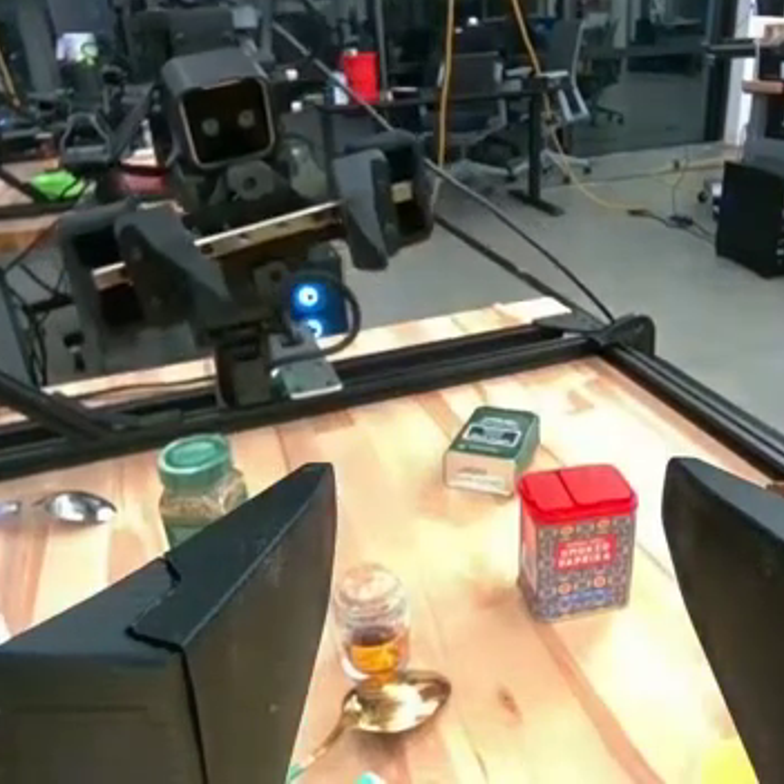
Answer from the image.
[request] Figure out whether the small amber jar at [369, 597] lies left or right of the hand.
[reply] To bring the tool in line with the small amber jar at [369, 597], nudge it left.
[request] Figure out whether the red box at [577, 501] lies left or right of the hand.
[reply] To bring the tool in line with the red box at [577, 501], nudge it right.
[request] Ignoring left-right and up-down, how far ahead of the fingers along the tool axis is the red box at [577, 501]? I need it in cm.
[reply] The forward offset of the red box at [577, 501] from the gripper's fingertips along the gripper's pointing direction is 27.2 cm.
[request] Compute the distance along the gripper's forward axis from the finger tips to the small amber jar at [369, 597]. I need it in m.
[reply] Projected onto the approach axis, the distance from the fingertips to the small amber jar at [369, 597] comes to 0.229 m.
